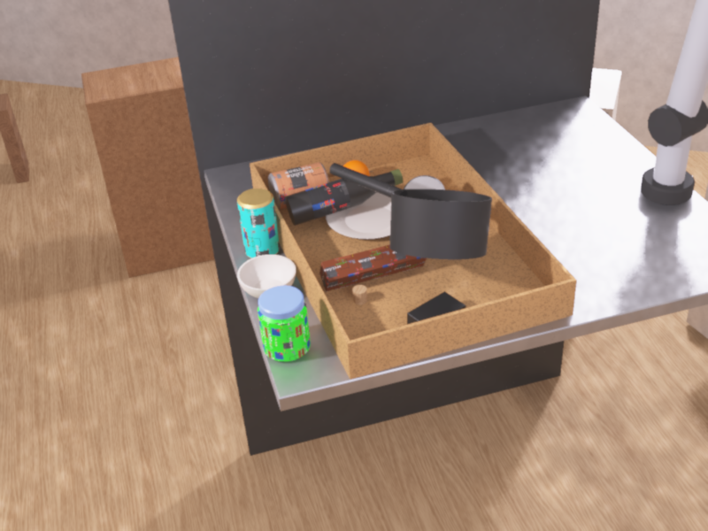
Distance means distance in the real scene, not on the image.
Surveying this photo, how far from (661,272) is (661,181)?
24.6 cm

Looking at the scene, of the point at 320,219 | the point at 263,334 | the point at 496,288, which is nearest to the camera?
the point at 263,334

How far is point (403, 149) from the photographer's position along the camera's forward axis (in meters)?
1.989

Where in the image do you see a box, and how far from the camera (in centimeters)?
(365, 266), 163.1 centimeters

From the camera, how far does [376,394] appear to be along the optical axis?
257.3 cm

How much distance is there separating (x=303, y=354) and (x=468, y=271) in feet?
1.177

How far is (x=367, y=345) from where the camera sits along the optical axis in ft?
4.737

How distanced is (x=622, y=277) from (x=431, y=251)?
377 mm

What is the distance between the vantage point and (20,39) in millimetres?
4478

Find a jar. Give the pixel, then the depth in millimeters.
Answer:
(283, 323), 1460 millimeters

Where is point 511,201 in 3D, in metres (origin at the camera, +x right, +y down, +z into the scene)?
(0.316, -0.128, 1.858)

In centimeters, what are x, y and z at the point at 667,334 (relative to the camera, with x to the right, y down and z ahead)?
(96.9, 21.5, 287.0)

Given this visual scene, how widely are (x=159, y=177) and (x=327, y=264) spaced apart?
159.0cm

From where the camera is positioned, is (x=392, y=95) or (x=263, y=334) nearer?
(x=263, y=334)

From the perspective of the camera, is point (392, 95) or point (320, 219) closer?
point (320, 219)

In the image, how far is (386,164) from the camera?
6.546ft

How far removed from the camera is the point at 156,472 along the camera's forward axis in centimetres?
254.0

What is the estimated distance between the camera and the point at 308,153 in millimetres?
1914

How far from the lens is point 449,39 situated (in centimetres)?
201.6
